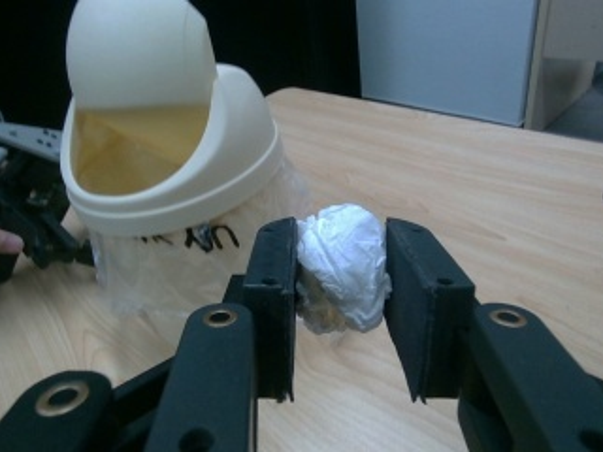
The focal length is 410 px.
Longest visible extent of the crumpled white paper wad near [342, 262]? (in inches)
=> 1.3 in.
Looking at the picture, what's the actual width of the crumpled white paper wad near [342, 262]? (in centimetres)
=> 1.9 cm.
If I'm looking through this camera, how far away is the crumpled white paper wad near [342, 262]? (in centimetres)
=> 9.2 cm.
